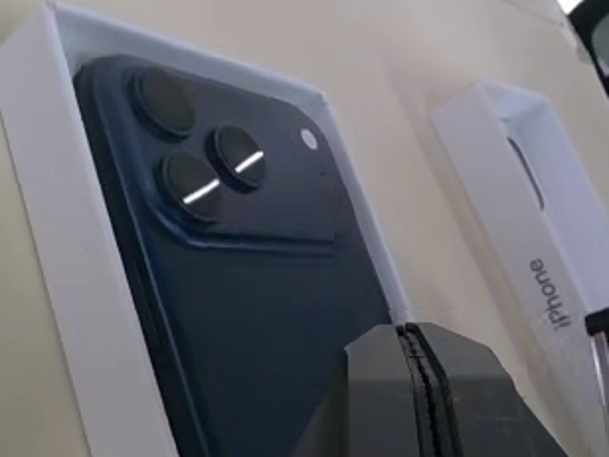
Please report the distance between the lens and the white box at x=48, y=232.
It's 14.6 centimeters away.
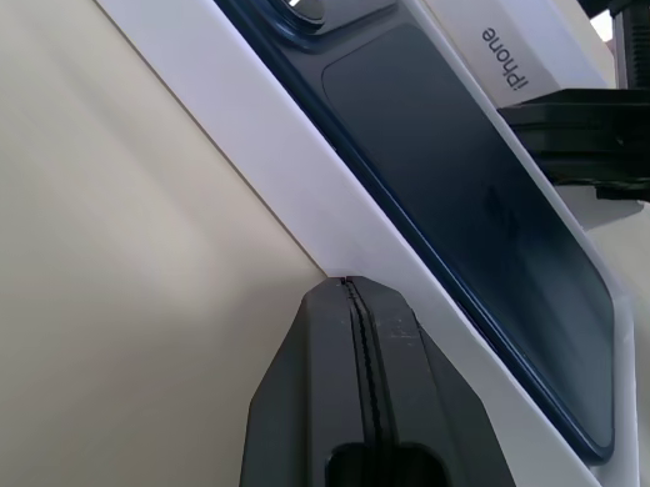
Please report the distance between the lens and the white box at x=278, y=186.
It's 9.9 centimeters away.
